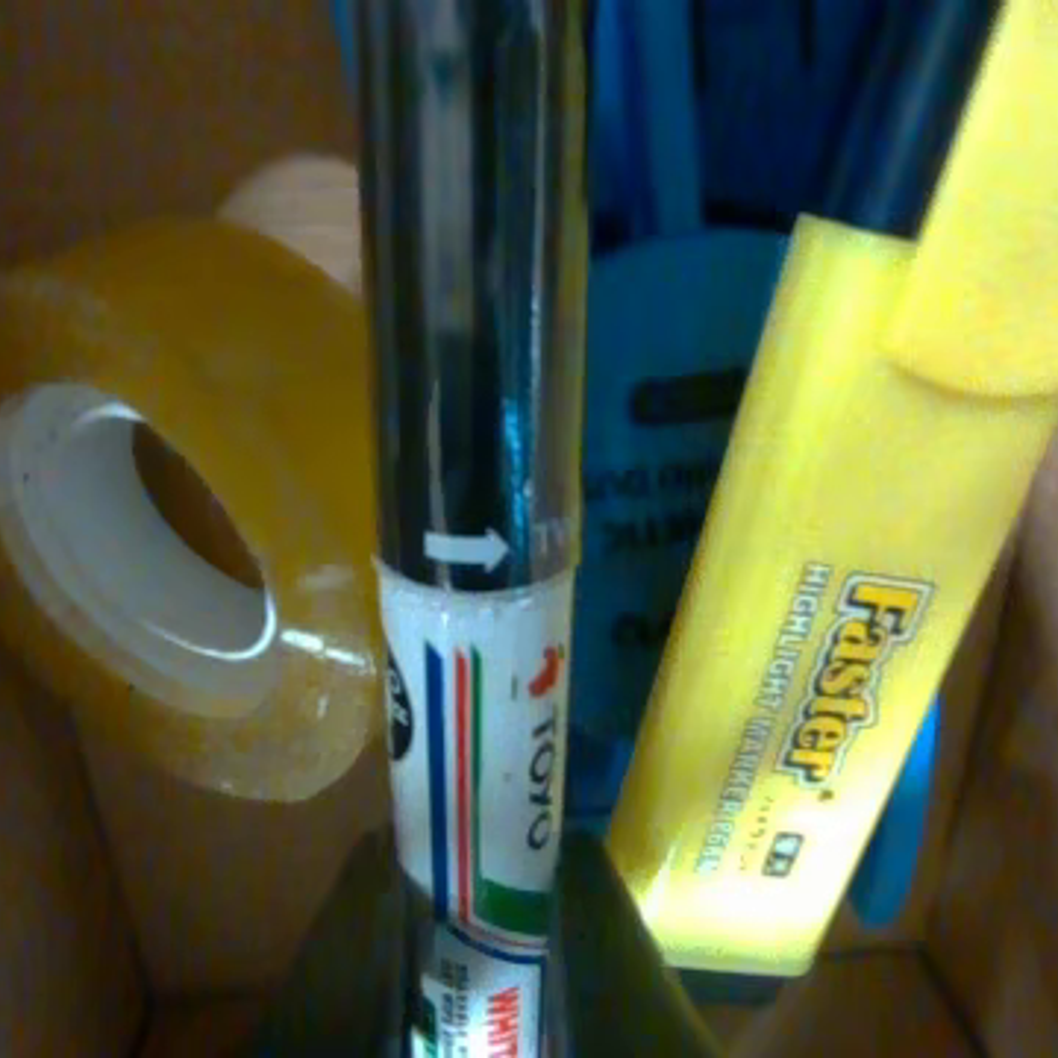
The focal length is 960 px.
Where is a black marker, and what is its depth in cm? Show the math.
Pixel: (471, 442)
Edge pixels: (377, 529), (577, 529)
Size in the image = 577 - 377 = 200 px
Real size ~ 1.4 cm
Distance = focal length * real size / size in the image = 960 * 1.4 / 200 = 6.7 cm
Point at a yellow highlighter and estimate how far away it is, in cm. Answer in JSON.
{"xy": [880, 559], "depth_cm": 8.3}
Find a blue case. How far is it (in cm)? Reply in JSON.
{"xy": [686, 383], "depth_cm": 8.5}
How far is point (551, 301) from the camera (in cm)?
6.2
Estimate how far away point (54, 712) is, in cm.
13.2
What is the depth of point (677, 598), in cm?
9.5
